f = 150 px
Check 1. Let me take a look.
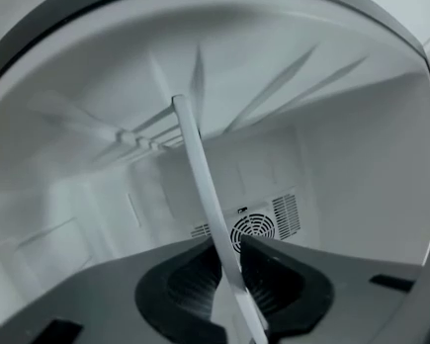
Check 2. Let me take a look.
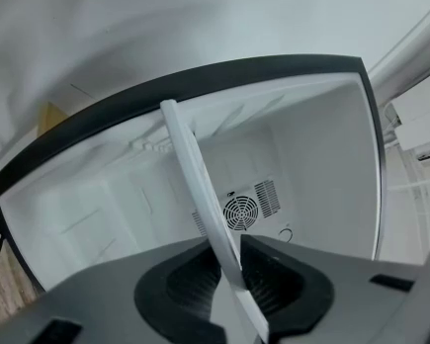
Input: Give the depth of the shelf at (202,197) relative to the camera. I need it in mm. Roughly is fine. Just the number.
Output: 86
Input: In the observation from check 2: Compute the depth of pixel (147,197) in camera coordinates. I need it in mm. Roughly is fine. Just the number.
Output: 302
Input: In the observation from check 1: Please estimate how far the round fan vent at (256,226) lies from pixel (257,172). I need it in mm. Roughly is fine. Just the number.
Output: 96
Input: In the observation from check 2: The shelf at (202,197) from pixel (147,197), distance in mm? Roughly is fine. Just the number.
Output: 257
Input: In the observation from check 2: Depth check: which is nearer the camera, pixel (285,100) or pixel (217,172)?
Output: pixel (285,100)
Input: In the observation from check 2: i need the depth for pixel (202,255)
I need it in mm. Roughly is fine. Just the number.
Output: 84
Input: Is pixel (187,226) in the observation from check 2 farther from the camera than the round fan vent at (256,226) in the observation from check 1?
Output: yes
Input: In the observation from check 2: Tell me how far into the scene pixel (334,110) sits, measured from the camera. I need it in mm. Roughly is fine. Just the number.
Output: 151
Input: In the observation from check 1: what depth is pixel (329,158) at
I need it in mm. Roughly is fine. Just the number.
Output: 188
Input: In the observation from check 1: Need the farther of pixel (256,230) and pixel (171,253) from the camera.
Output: pixel (256,230)
